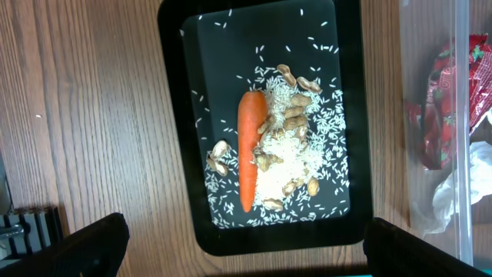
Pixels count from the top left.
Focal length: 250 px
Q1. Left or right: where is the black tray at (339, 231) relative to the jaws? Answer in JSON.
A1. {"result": "right"}

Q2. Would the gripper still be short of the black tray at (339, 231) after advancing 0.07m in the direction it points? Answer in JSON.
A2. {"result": true}

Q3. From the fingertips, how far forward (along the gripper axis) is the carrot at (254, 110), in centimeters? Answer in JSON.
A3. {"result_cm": 17.2}

